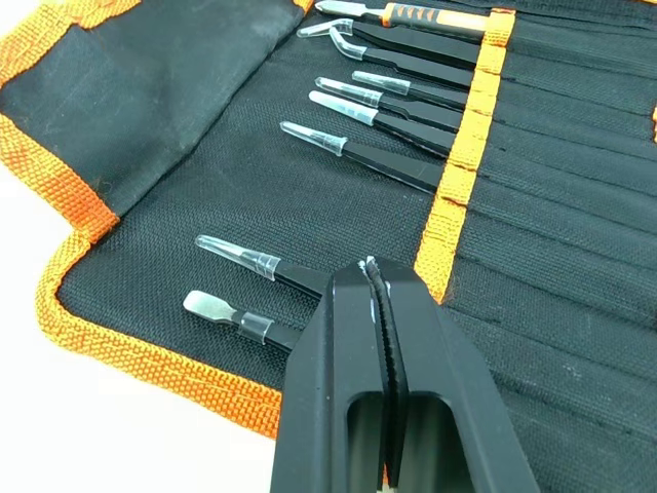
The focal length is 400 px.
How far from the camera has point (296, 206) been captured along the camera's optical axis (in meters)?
0.111

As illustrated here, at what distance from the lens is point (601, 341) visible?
0.297 ft

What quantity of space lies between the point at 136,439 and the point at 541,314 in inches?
3.63

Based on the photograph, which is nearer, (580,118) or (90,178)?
(90,178)

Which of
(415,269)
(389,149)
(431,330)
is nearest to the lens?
(431,330)

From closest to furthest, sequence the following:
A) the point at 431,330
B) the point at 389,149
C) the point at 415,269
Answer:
the point at 431,330
the point at 415,269
the point at 389,149

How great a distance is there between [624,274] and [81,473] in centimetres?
12.8

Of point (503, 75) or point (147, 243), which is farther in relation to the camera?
point (503, 75)

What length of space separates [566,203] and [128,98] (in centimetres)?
12.8

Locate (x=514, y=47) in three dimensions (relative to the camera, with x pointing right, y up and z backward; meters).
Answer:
(0.066, 0.070, -0.146)

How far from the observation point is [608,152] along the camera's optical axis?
12.1 centimetres

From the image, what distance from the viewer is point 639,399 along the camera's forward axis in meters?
0.083

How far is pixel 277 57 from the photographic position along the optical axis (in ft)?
0.483

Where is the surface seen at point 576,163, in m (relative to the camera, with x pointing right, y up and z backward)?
(0.072, 0.023, -0.119)

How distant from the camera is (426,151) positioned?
123 mm

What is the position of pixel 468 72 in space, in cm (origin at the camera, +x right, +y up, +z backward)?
(4.8, 5.9, -14.1)

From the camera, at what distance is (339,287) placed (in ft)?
0.264

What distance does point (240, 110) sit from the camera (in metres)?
0.133

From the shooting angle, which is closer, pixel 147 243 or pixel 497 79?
pixel 147 243

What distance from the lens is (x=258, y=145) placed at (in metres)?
0.126

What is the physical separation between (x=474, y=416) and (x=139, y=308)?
7.4 cm

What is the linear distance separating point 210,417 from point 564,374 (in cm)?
7.4

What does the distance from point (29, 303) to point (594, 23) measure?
0.200 metres
